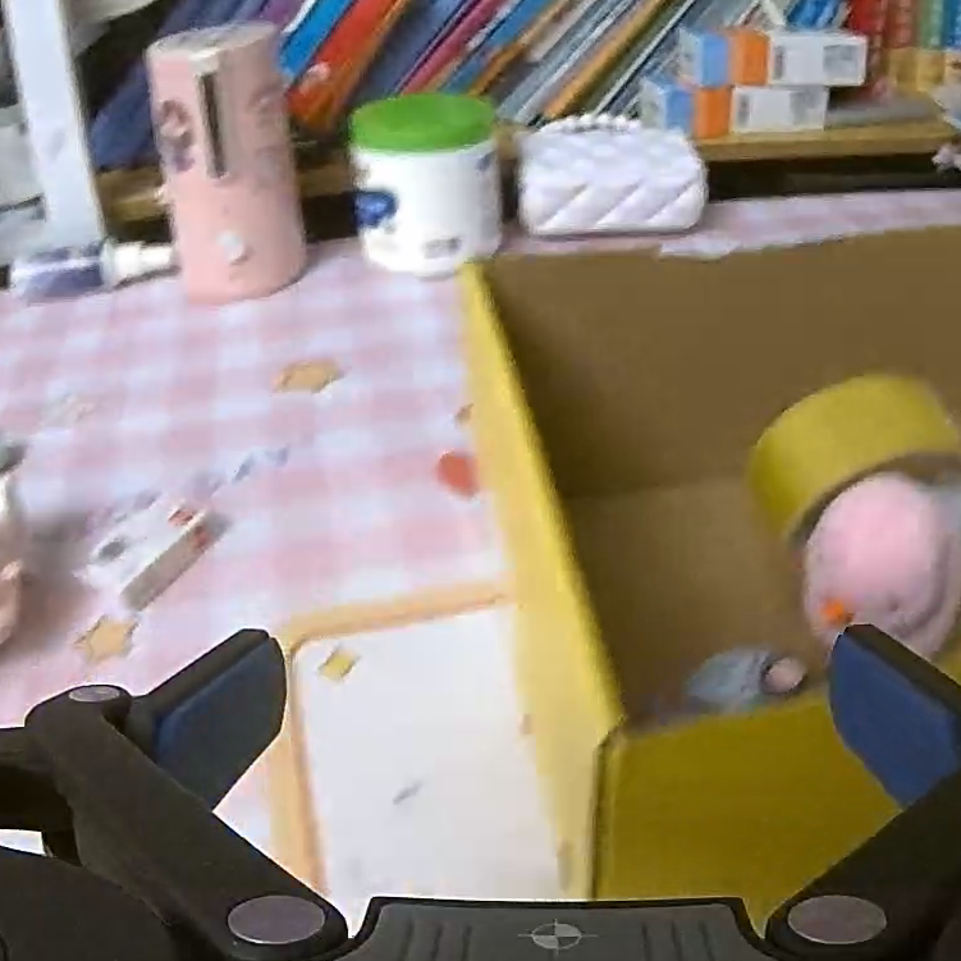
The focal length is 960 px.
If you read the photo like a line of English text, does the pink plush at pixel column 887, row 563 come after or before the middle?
After
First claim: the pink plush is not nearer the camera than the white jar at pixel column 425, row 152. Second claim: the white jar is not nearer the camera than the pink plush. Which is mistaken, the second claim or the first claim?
The first claim
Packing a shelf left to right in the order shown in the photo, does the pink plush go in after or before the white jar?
After
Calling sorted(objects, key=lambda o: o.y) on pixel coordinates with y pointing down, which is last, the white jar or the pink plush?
The pink plush
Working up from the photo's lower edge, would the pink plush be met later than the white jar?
No
